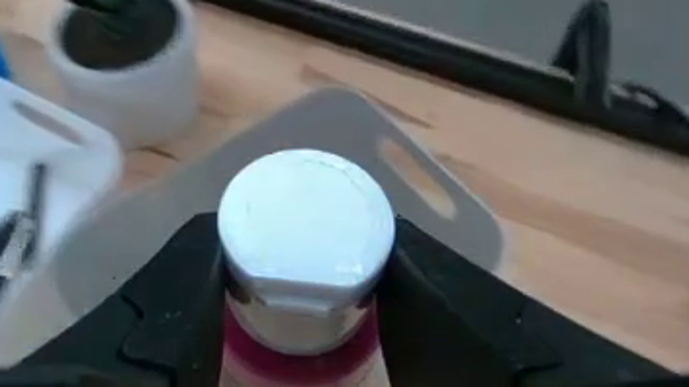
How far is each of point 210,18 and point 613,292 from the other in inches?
13.46

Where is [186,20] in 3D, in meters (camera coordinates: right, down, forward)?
(-0.101, -0.112, 0.392)

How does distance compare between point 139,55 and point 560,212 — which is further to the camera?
point 560,212

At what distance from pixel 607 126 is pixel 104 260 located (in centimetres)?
34.3

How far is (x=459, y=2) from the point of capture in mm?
1783

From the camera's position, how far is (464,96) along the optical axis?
1.554 feet

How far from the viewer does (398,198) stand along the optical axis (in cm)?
38.4

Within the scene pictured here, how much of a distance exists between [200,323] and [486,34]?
1.75 m

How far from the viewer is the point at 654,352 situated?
1.266ft

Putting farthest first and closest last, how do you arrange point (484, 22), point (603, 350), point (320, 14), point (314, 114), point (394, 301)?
point (484, 22)
point (320, 14)
point (314, 114)
point (394, 301)
point (603, 350)

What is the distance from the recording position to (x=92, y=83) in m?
0.36

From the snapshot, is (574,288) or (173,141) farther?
(173,141)

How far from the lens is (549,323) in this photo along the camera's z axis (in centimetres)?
7.4

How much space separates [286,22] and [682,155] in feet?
0.95

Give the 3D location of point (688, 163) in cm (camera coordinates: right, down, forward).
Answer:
(22.2, -2.2, 45.6)

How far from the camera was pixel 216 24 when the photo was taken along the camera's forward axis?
0.49 meters

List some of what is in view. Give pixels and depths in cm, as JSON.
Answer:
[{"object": "white cap", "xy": [288, 346], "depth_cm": 10.6}]

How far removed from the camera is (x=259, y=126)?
349 millimetres
